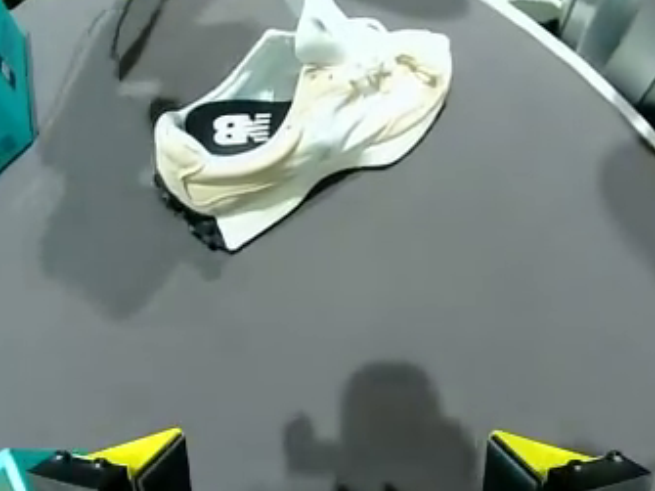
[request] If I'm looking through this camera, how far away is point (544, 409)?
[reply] 10.6 in.
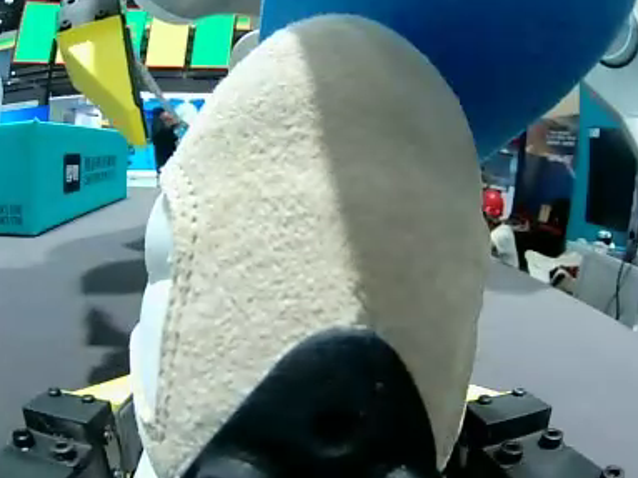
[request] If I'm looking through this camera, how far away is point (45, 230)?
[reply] 13.7 in.
